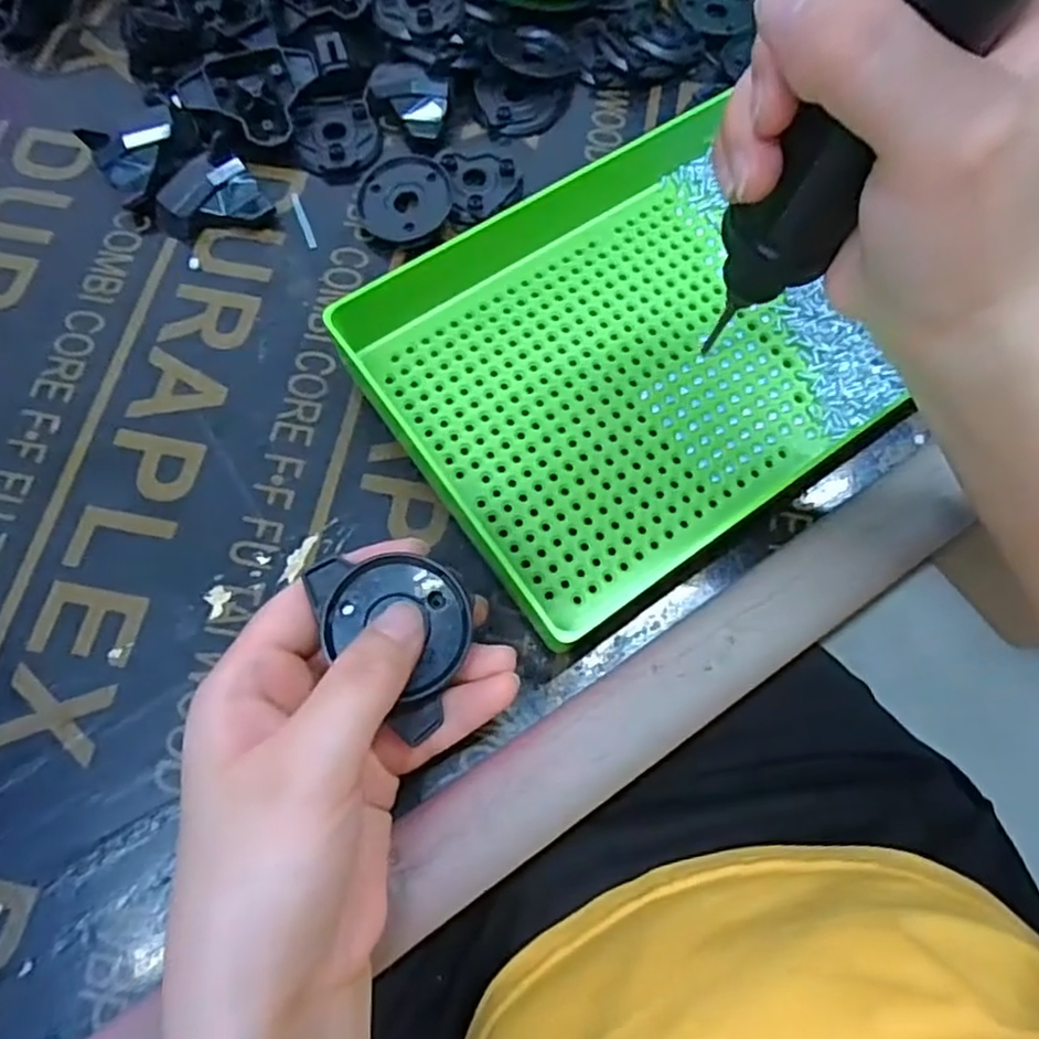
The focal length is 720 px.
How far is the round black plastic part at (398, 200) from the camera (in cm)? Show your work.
Edges: (356, 200), (452, 200)
True size ≈ 4.2 cm
Size in pixels = 452 − 356 = 96 px
Depth = focal length × true size ÷ size in pixels = 720 × 4.2 ÷ 96 = 31.5 cm
